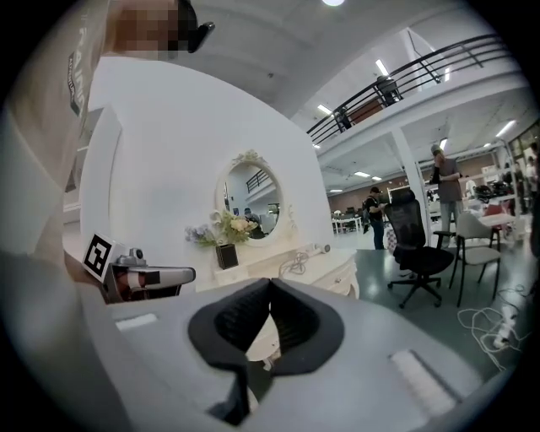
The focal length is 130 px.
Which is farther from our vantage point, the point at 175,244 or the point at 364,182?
the point at 364,182

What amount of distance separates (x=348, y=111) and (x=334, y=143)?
1087mm

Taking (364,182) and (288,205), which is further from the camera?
(364,182)

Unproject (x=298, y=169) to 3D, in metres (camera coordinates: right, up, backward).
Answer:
(0.268, 0.465, -1.227)

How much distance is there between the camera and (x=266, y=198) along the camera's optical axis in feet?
3.416

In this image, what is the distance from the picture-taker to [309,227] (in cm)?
117.1

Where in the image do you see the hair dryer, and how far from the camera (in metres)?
(321, 249), 0.899 metres

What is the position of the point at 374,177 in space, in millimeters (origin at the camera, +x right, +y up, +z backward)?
(4568, 1685, -4668)

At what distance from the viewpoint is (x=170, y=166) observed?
0.683 m

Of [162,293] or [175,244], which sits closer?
[162,293]

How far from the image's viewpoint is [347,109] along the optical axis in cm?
252.7

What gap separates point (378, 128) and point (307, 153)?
223.8cm

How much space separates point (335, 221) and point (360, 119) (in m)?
4.323

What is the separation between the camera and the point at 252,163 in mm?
956

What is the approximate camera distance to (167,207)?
25.71 inches

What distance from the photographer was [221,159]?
0.854m

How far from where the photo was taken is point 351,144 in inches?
103.11

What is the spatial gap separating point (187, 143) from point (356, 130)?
336.3cm
